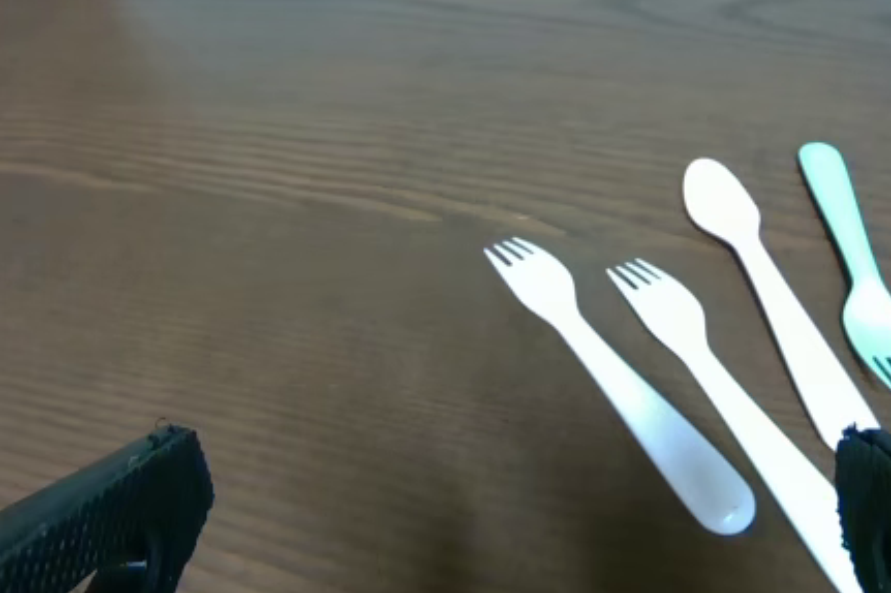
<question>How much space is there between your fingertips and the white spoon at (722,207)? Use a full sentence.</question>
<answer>The Euclidean distance from the gripper fingertips to the white spoon at (722,207) is 26.0 centimetres.</answer>
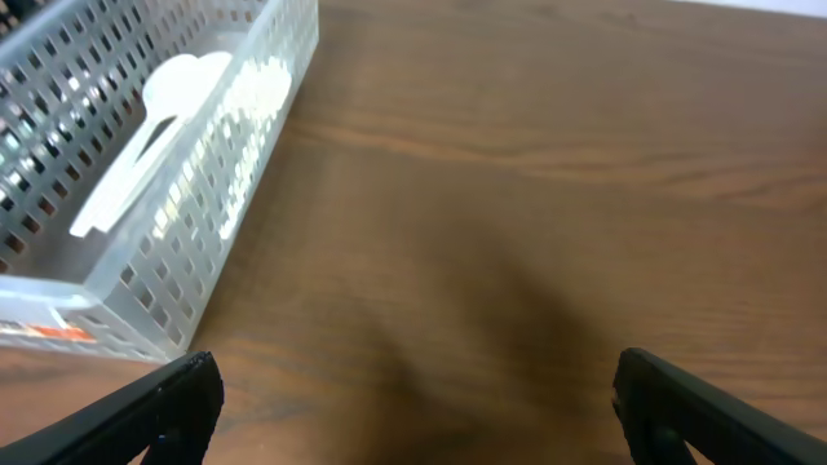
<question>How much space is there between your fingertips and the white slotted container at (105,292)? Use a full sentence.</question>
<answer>The Euclidean distance from the gripper fingertips to the white slotted container at (105,292) is 10.5 centimetres.</answer>
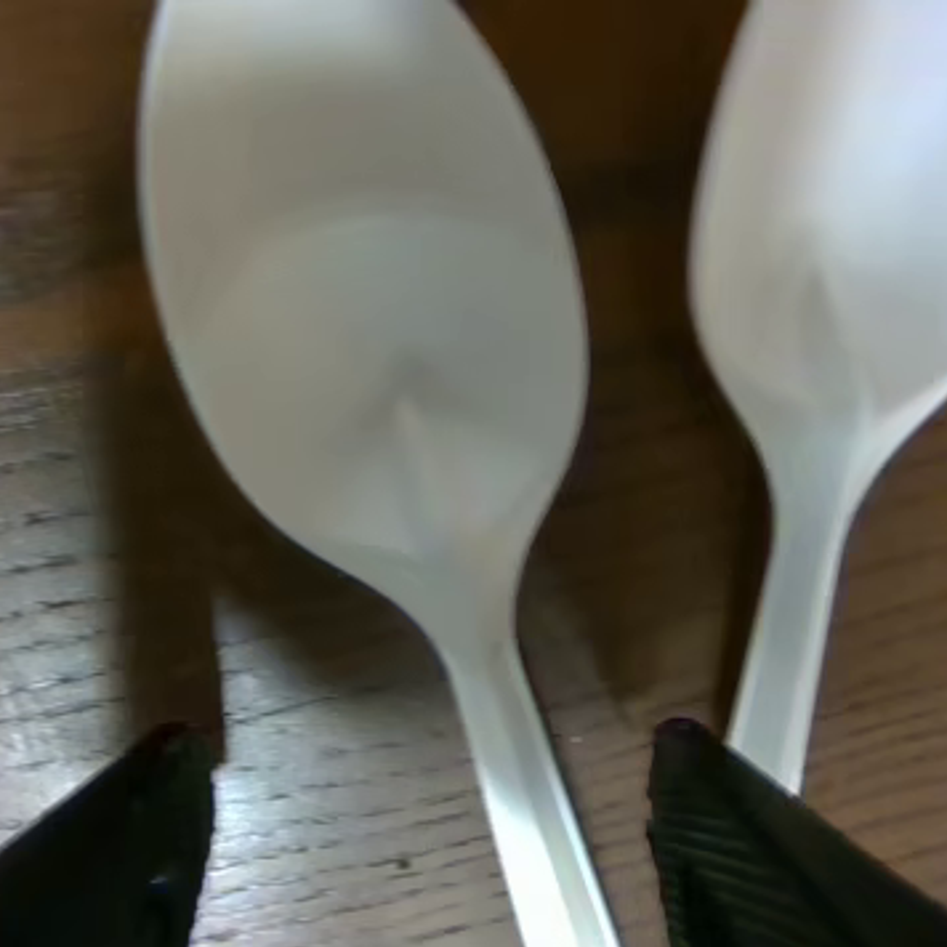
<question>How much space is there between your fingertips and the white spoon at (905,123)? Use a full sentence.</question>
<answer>The Euclidean distance from the gripper fingertips to the white spoon at (905,123) is 8.4 centimetres.</answer>
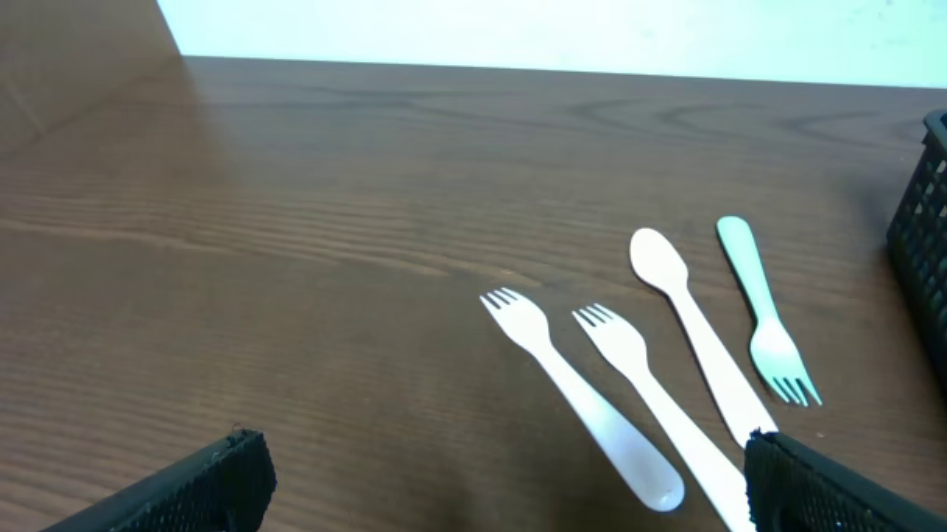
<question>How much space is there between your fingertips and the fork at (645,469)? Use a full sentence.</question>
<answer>The Euclidean distance from the gripper fingertips to the fork at (645,469) is 16.4 centimetres.</answer>
